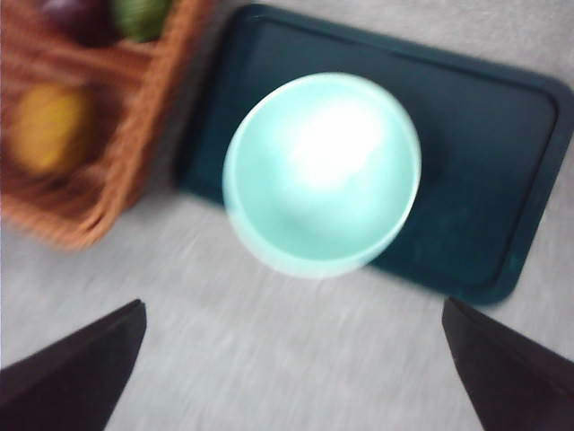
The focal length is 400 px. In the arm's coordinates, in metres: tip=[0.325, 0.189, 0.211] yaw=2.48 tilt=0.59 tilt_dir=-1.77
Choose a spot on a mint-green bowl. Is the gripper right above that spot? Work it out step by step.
Mint-green bowl: at (321, 170)
Where the gripper would land: (363, 290)
Error right in the image: about -0.028 m
Error up in the image: about 0.088 m
Image right, in the arm's axes = (cos(yaw), sin(yaw)) = (cos(2.48), sin(2.48)) = (-0.789, 0.614)
Image up, in the arm's axes = (-sin(yaw), cos(yaw)) = (-0.614, -0.789)
Move = error right * image right + error up * image up = -0.028 * (-0.789, 0.614) + 0.088 * (-0.614, -0.789) = (-0.032, -0.087) m
Goal = tip + move = (0.325, 0.189) + (-0.032, -0.087) = (0.293, 0.102) m
Distance to move = sqrt((-0.032)^2 + (-0.087)^2) = 0.093 m
Lined up (within 0.02 m)? 0.093 >= 0.02, so no
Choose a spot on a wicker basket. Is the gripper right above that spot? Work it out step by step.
Wicker basket: at (70, 211)
Where the gripper would land: (363, 290)
Error right in the image: about -0.207 m
Error up in the image: about 0.056 m
Image right, in the arm's axes = (cos(yaw), sin(yaw)) = (cos(2.48), sin(2.48)) = (-0.789, 0.614)
Image up, in the arm's axes = (-sin(yaw), cos(yaw)) = (-0.614, -0.789)
Move = error right * image right + error up * image up = -0.207 * (-0.789, 0.614) + 0.056 * (-0.614, -0.789) = (0.129, -0.171) m
Goal = tip + move = (0.325, 0.189) + (0.129, -0.171) = (0.454, 0.018) m
Distance to move = sqrt(0.129^2 + (-0.171)^2) = 0.214 m
Lined up (within 0.02 m)? 0.214 >= 0.02, so no
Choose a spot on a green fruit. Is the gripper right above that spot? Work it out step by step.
Green fruit: at (138, 18)
Where the gripper would land: (363, 290)
Error right in the image: about -0.151 m
Error up in the image: about 0.194 m
Image right, in the arm's axes = (cos(yaw), sin(yaw)) = (cos(2.48), sin(2.48)) = (-0.789, 0.614)
Image up, in the arm's axes = (-sin(yaw), cos(yaw)) = (-0.614, -0.789)
Move = error right * image right + error up * image up = -0.151 * (-0.789, 0.614) + 0.194 * (-0.614, -0.789) = (0.000, -0.246) m
Goal = tip + move = (0.325, 0.189) + (0.000, -0.246) = (0.325, -0.057) m
Distance to move = sqrt(0.000^2 + (-0.246)^2) = 0.246 m
Lined up (within 0.02 m)? 0.246 >= 0.02, so no
